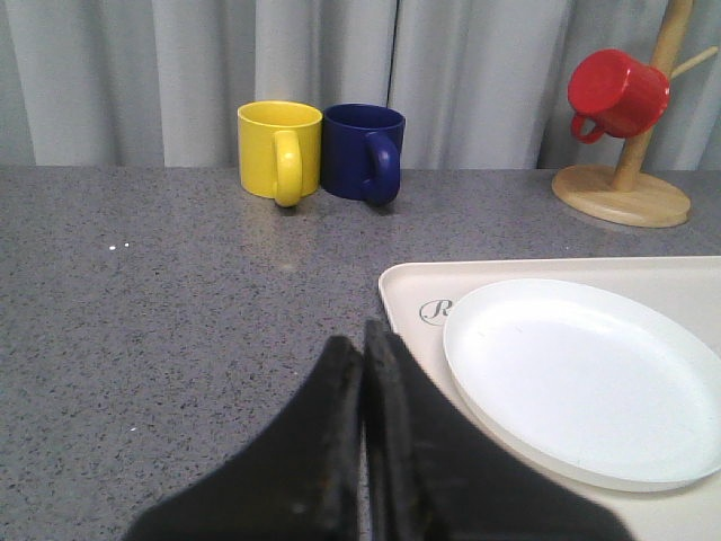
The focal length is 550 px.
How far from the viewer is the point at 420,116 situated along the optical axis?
65.7cm

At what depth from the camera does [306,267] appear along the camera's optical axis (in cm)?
47.3

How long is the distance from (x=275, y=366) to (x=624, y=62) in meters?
0.419

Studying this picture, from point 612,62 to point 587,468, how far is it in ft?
1.273

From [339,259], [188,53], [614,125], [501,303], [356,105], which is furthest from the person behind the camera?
[356,105]

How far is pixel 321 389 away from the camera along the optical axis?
9.5cm

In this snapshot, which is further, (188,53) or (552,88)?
(552,88)

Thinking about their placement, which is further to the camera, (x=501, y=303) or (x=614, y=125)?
(x=614, y=125)

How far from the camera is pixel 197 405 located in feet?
1.085

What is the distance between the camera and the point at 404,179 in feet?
2.163

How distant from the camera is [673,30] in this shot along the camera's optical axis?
1.792ft

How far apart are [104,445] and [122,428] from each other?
13mm

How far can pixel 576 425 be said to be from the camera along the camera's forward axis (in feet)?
1.102

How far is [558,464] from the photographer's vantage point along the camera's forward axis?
0.307 m

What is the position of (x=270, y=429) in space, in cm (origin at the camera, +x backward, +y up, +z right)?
(-8.0, -2.7, -1.3)

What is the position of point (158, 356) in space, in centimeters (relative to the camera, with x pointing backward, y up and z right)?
(-36.5, -7.3, -13.4)

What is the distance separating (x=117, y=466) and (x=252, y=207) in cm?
31.4

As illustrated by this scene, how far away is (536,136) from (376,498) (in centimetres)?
65.8

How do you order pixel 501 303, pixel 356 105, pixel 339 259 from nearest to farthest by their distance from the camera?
pixel 501 303 < pixel 339 259 < pixel 356 105

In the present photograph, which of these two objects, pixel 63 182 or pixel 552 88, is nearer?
pixel 63 182

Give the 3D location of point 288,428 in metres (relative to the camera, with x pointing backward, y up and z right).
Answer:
(-0.081, -0.027, -0.011)

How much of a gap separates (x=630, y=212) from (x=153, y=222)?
0.486 metres

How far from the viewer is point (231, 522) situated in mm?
57
